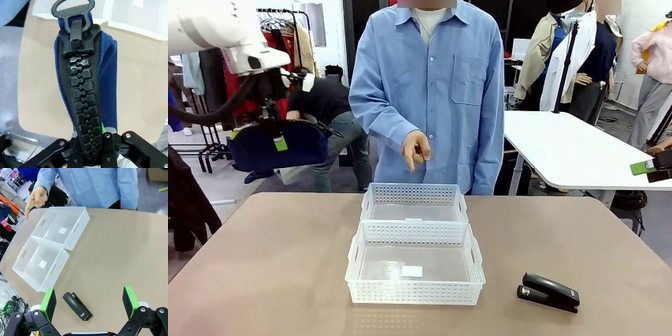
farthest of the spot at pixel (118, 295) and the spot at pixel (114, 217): spot at pixel (114, 217)
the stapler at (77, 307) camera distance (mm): 396
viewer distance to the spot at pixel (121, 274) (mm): 423
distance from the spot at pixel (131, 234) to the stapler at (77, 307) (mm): 335
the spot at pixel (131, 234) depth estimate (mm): 473
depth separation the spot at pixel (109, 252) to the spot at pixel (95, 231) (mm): 82
